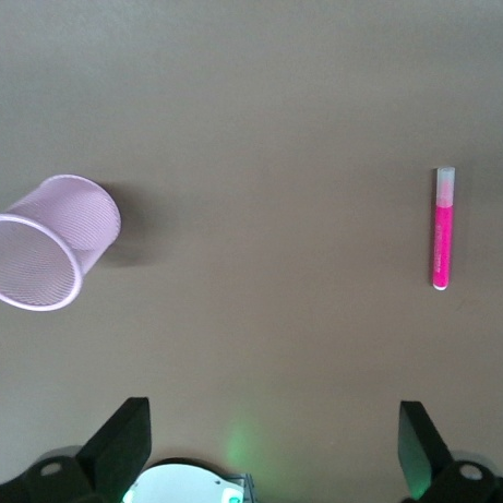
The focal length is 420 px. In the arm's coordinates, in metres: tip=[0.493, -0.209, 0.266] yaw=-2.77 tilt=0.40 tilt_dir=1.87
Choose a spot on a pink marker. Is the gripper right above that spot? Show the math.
Pink marker: at (444, 174)
Going straight down, the gripper lands at: (296, 198)
Gap right in the picture ≈ 0.136 m
Gap up in the picture ≈ 0.024 m
Picture right, in the arm's axes = (cos(yaw), sin(yaw)) = (cos(-2.77), sin(-2.77)) = (-0.932, -0.363)
Picture up, in the arm's axes = (-sin(yaw), cos(yaw)) = (0.363, -0.932)
Move = gap right × picture right + gap up × picture up = 0.136 × (-0.932, -0.363) + 0.024 × (0.363, -0.932) = (-0.118, -0.072) m
Goal = tip + move = (0.493, -0.209) + (-0.118, -0.072) = (0.375, -0.281) m
Distance to move = √((-0.118)² + (-0.072)²) = 0.138 m
Lined up (within 0.02 m)? 0.138 ≥ 0.02, so no
